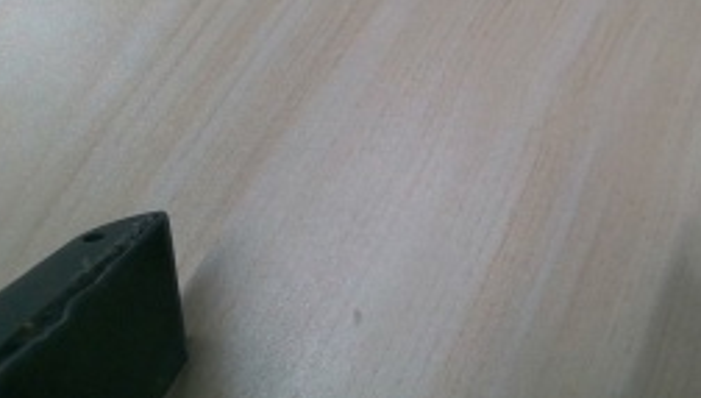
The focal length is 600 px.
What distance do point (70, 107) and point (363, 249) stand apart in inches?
2.55

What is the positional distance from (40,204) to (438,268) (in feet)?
0.236

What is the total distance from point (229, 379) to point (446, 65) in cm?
7.1

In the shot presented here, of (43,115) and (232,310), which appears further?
(43,115)

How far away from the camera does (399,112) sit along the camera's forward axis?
0.116 meters

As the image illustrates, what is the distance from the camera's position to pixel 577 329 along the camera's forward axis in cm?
9.5

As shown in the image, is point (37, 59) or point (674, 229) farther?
point (37, 59)

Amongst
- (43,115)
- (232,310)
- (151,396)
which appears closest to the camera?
(151,396)

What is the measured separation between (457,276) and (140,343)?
0.164 ft

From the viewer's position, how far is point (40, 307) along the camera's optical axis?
64mm

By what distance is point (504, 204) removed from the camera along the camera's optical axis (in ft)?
0.347

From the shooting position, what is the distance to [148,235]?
81 mm

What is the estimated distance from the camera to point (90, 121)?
121 millimetres

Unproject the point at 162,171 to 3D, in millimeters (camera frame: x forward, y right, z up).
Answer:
(115, -34, 5)

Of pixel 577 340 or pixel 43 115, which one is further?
pixel 43 115

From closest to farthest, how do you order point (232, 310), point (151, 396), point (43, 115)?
point (151, 396), point (232, 310), point (43, 115)

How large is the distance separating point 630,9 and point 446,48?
0.134ft

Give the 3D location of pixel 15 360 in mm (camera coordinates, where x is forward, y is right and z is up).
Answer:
(58, -30, -15)

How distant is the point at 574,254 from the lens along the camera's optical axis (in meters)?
0.101

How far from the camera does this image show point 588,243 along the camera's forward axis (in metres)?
0.101

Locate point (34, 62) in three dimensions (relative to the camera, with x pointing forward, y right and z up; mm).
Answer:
(128, -64, 28)

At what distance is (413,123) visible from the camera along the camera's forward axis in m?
0.115
